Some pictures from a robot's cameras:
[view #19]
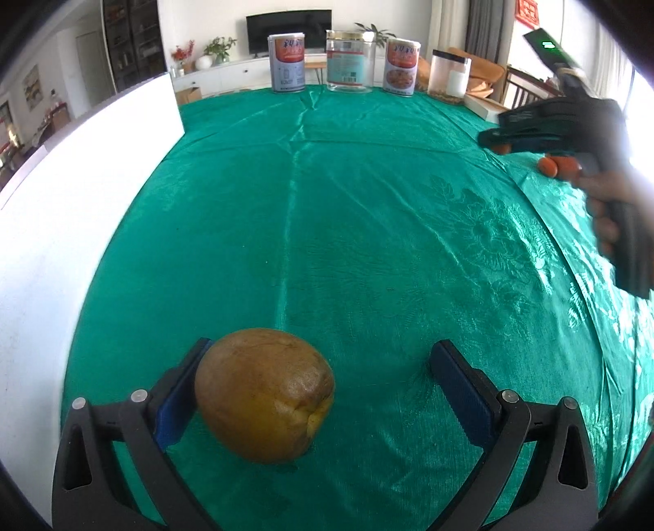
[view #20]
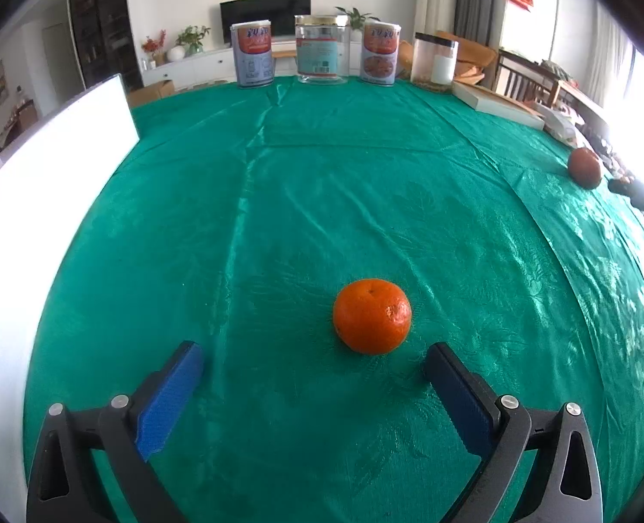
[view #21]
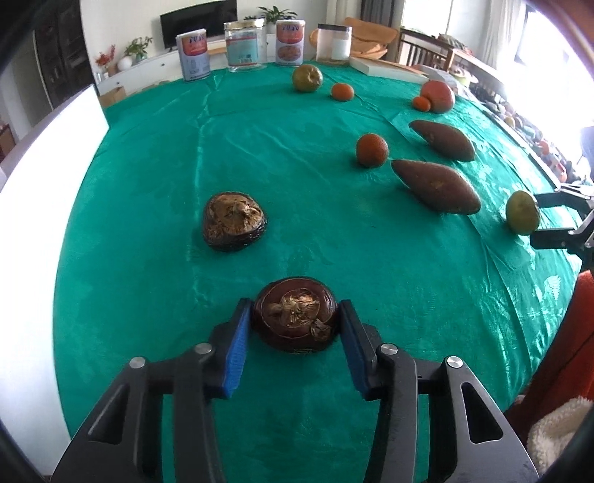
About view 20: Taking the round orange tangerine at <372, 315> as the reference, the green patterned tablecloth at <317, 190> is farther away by 8 centimetres.
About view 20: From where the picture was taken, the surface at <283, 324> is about 12 centimetres away.
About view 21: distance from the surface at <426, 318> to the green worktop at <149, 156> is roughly 30 centimetres
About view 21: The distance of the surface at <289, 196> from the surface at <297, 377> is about 13 centimetres.
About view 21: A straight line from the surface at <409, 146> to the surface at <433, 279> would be 17 centimetres long.
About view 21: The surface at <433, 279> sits 14 centimetres from the camera.
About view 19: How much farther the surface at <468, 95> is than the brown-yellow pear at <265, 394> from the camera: 31 centimetres.
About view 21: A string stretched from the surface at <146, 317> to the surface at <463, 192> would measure 25 centimetres.
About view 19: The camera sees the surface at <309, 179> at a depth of 19 centimetres.
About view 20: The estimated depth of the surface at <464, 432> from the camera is 7 centimetres.
